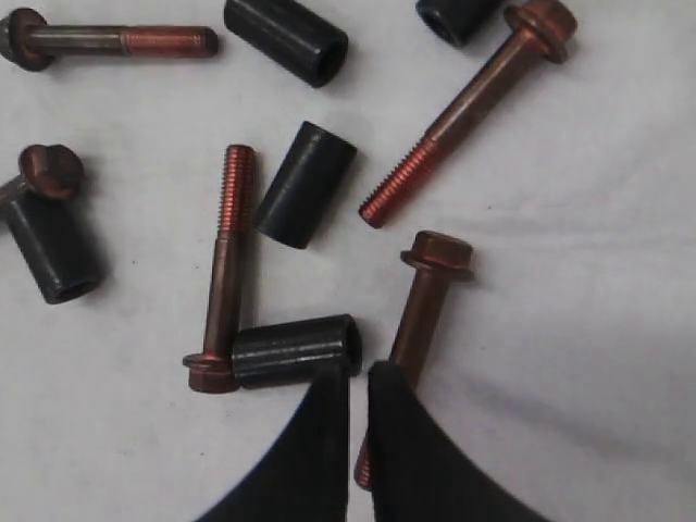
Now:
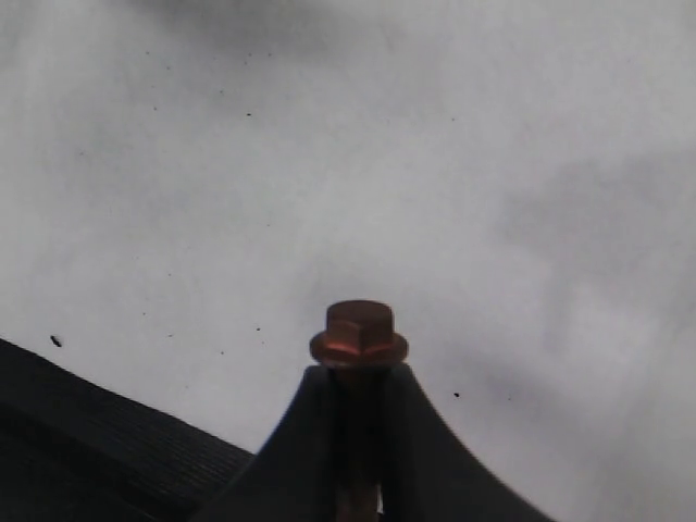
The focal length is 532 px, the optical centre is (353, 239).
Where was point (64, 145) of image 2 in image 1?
out of view
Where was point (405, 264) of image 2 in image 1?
out of view
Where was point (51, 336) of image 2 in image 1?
out of view
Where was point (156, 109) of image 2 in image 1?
out of view
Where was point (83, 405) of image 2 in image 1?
out of view
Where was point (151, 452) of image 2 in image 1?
out of view
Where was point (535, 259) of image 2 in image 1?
out of view
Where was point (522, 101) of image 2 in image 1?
out of view
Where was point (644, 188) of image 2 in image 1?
out of view
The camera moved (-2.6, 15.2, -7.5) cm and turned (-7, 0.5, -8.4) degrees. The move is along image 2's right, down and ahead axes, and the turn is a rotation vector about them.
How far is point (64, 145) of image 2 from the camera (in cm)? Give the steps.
In image 1: out of view, so can't triangulate
Depth ≈ 29.2 cm
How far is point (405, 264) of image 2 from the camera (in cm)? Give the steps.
In image 1: out of view, so can't triangulate
Depth ≈ 25.1 cm
